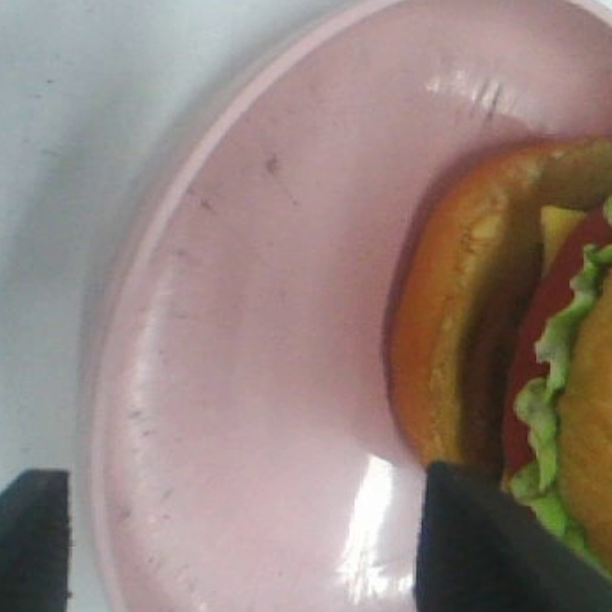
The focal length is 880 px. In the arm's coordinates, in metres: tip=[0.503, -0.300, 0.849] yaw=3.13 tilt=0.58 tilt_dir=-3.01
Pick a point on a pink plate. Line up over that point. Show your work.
Pink plate: pixel (247, 443)
Going straight down, the gripper lands at: (23, 354)
Offset right in the picture ≈ 0.053 m
Offset up in the picture ≈ -0.031 m
Picture right, in the arm's axes = (cos(yaw), sin(yaw)) = (cos(3.13), sin(3.13)) = (-1.000, 0.012)
Picture up, in the arm's axes = (-sin(yaw), cos(yaw)) = (-0.012, -1.000)
Move = offset right * picture right + offset up * picture up = 0.053 * (-1.000, 0.012) + (-0.031) * (-0.012, -1.000) = (-0.053, 0.032) m
Goal = tip + move = (0.503, -0.300) + (-0.053, 0.032) = (0.450, -0.268) m
Length of the move = sqrt((-0.053)^2 + 0.032^2) = 0.062 m
Lined up already (within 0.02 m)? 0.062 >= 0.02, so no
